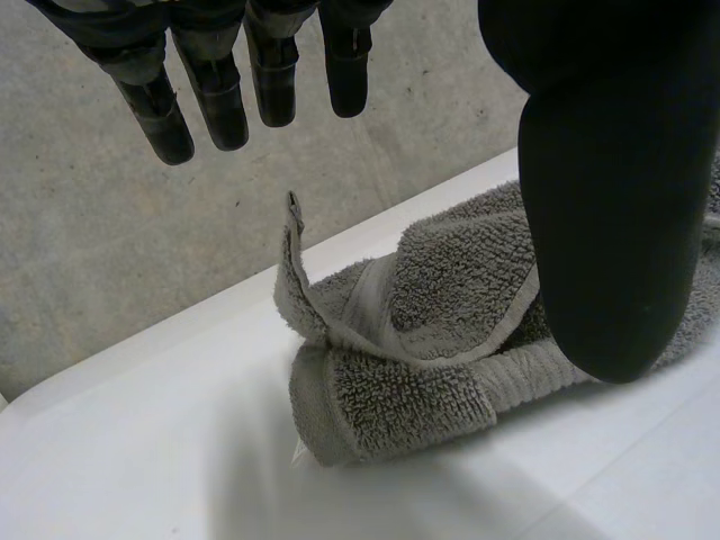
Camera distance of the spot at pixel (343, 293)? Tell me briefly.
The camera is separated from the spot at pixel (343, 293) by 24.4 cm.
I'd like the distance from the camera to the spot at pixel (419, 164). Tell me briefly.
Relative to the camera, the spot at pixel (419, 164) sits at a depth of 69.5 cm.
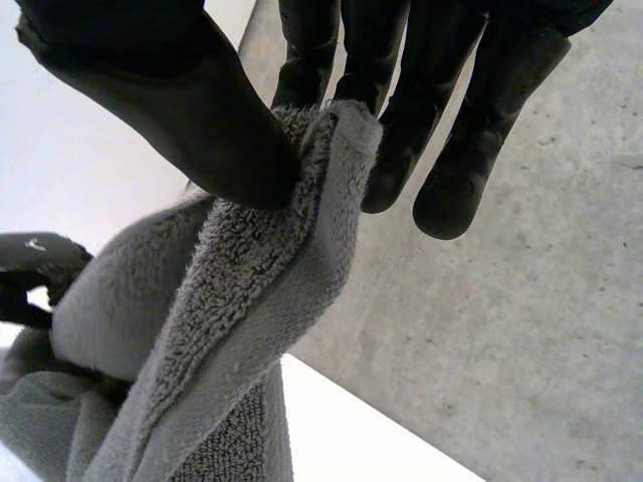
Camera distance of the spot at pixel (113, 212)? Tell me briefly.
The camera is separated from the spot at pixel (113, 212) by 90.7 cm.
I'd like the distance from the camera to the spot at pixel (369, 426). Tell me briefly.
Relative to the camera, the spot at pixel (369, 426) sits at a depth of 68.8 cm.
